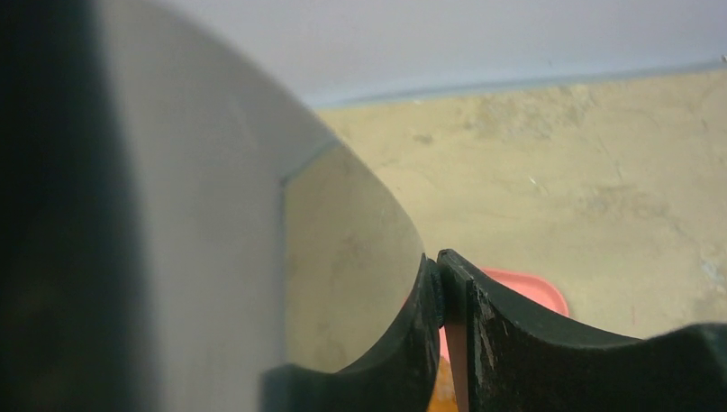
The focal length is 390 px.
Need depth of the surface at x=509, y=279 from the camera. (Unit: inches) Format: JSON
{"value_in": 14.2}

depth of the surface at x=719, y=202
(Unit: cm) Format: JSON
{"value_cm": 36.8}

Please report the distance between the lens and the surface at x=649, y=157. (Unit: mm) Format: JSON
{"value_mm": 409}

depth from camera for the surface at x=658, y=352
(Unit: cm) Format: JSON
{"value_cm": 3.8}

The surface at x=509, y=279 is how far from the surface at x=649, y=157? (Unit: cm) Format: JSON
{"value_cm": 21.3}

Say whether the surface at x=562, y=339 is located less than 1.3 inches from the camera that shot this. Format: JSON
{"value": false}

